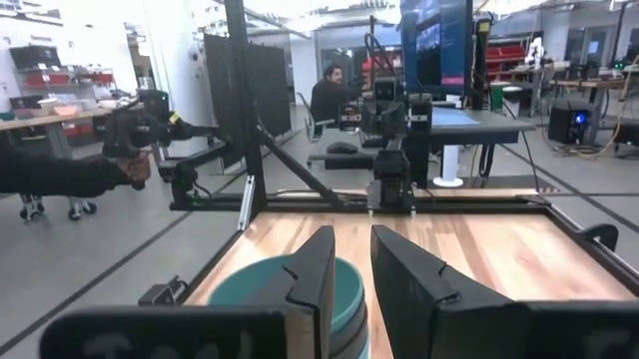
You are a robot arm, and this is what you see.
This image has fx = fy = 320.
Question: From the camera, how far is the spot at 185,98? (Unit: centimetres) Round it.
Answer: 401 centimetres

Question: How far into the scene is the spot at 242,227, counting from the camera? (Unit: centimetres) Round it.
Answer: 81 centimetres

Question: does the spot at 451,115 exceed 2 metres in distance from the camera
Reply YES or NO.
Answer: NO

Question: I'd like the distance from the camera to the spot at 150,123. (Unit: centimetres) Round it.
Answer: 65 centimetres

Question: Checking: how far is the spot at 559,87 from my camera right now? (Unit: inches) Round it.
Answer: 189 inches

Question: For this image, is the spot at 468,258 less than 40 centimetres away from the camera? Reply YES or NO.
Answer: NO

